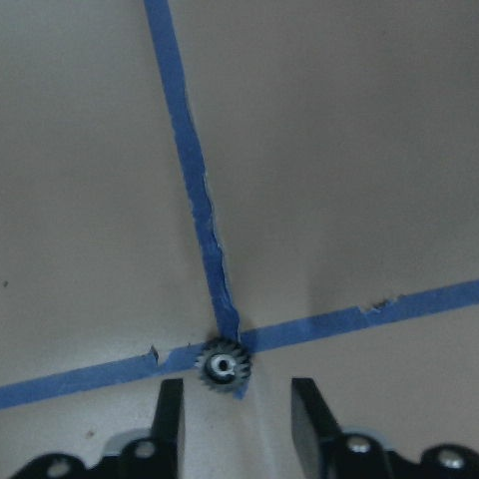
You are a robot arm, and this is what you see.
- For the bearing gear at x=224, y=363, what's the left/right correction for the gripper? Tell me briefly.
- 0.3 cm to the left or so.
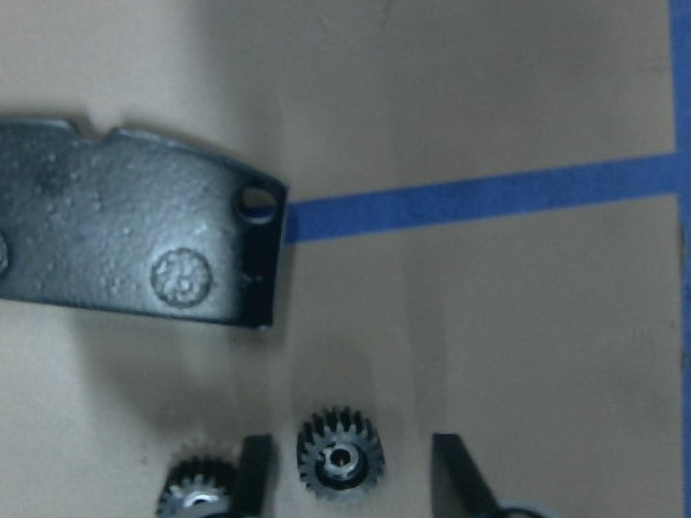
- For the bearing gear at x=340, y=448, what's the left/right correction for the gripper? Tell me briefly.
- 0.3 cm to the left or so.
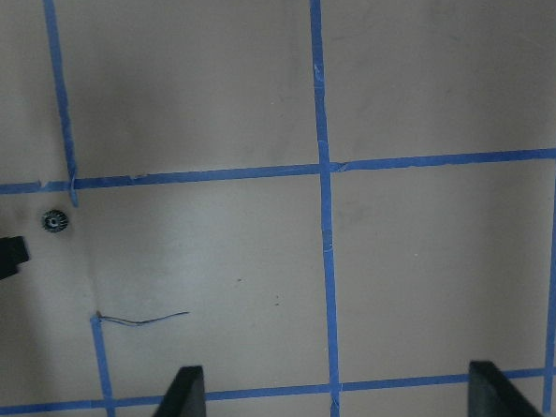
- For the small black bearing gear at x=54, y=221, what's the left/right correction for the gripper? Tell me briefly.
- 25.8 cm to the left or so.
